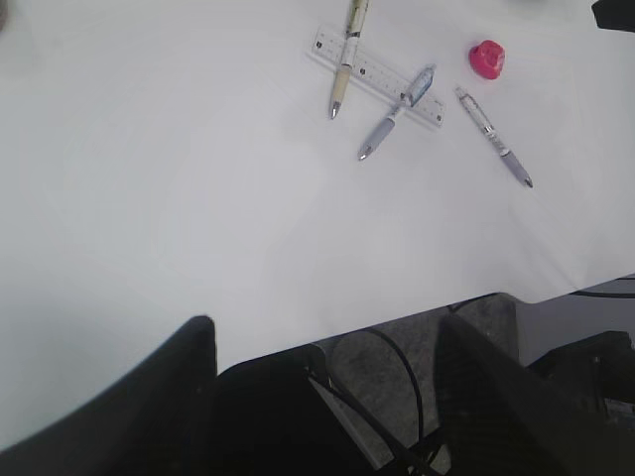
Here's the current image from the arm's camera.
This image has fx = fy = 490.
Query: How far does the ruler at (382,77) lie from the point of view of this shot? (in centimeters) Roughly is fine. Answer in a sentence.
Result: The ruler at (382,77) sits 51 centimeters from the camera.
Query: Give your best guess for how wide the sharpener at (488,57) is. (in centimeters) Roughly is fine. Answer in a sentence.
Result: The span of the sharpener at (488,57) from edge to edge is 4 centimeters.
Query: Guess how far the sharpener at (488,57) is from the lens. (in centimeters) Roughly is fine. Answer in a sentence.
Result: The sharpener at (488,57) sits 57 centimeters from the camera.
